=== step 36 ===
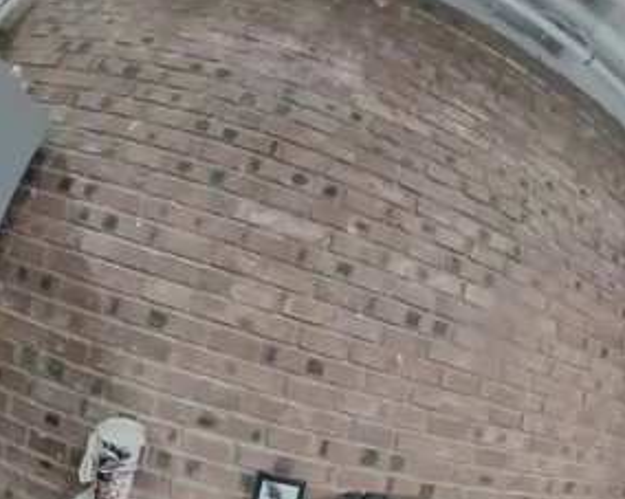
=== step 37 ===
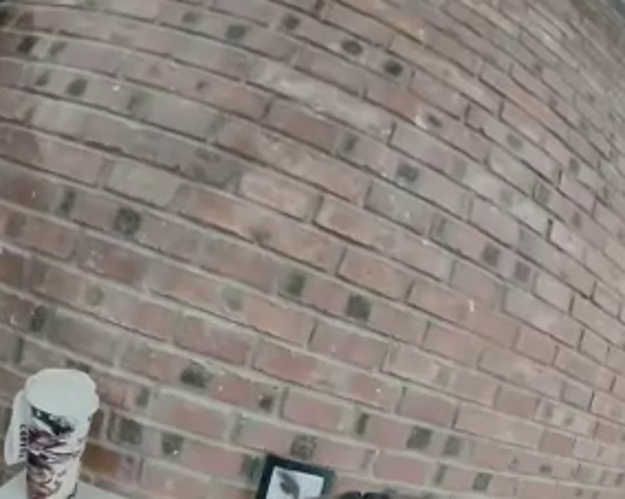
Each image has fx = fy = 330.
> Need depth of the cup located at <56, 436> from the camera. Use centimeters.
29.9
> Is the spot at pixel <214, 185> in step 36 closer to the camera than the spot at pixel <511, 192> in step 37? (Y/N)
N
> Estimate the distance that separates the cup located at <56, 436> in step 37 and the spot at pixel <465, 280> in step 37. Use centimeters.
62.1
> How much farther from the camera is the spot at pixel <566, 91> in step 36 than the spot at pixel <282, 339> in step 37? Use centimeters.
65.8
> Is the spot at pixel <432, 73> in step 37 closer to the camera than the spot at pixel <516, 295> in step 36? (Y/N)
Y
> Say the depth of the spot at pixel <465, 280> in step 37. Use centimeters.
52.2
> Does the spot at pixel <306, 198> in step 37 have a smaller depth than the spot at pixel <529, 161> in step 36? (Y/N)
Y
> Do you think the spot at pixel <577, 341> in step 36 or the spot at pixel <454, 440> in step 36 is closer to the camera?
spot at pixel <454, 440> in step 36
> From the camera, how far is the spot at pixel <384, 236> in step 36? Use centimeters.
80.3
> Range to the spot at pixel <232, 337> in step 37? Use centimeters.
45.6
